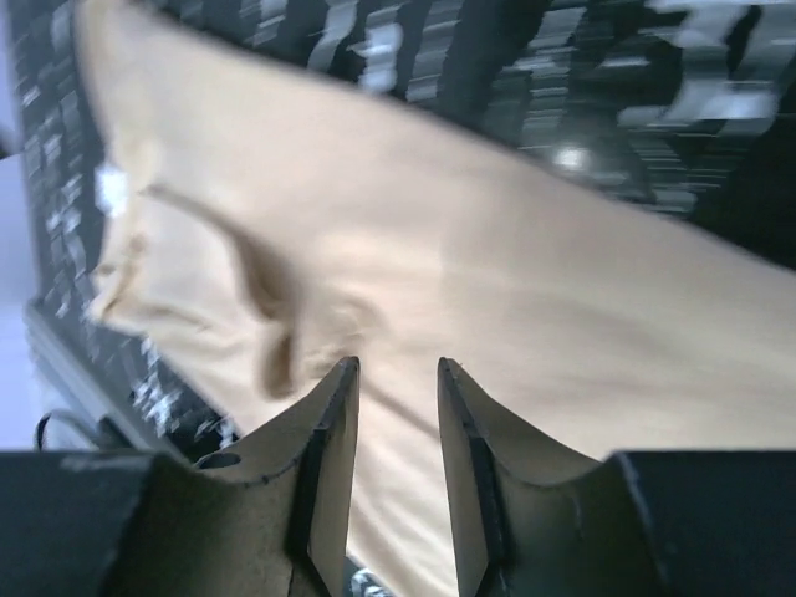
To be level with the tan cloth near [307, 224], the gripper must still advance 10.3 cm.
Lining my fingers up with the tan cloth takes a sideways move of 4.5 cm left.
